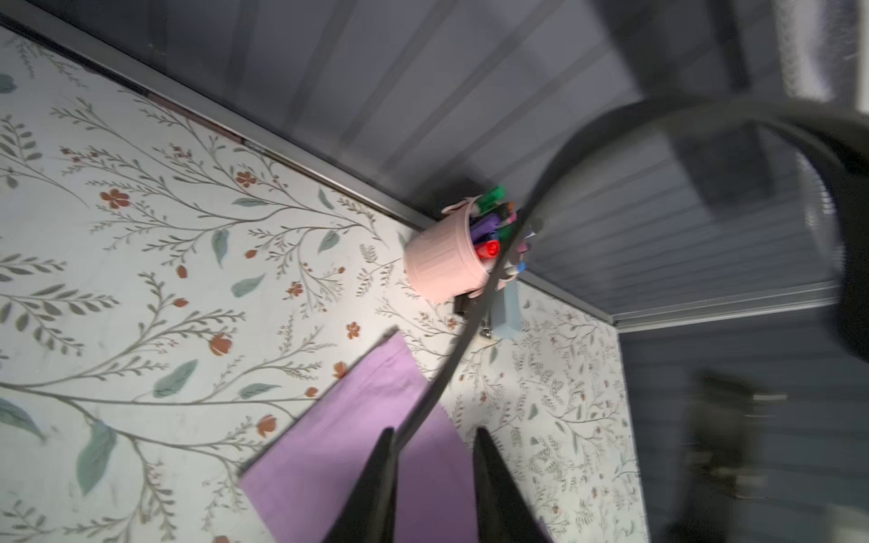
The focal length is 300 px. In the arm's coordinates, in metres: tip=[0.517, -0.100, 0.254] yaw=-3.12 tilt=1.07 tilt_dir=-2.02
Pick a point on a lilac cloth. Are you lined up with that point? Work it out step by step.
Lilac cloth: at (297, 485)
Where the gripper would land if lowered vertically: (262, 430)
Error right in the picture ≈ 0.036 m
Error up in the picture ≈ -0.041 m
Picture right, in the arm's axes = (cos(yaw), sin(yaw)) = (cos(-3.12), sin(-3.12)) = (-1.000, -0.022)
Picture up, in the arm's axes = (-sin(yaw), cos(yaw)) = (0.022, -1.000)
Move = error right × picture right + error up × picture up = 0.036 × (-1.000, -0.022) + (-0.041) × (0.022, -1.000) = (-0.037, 0.040) m
Target = tip + move = (0.517, -0.100) + (-0.037, 0.040) = (0.480, -0.060) m
Length of the move = √((-0.037)² + 0.040²) = 0.054 m
Lined up (within 0.02 m)? 0.054 ≥ 0.02, so no
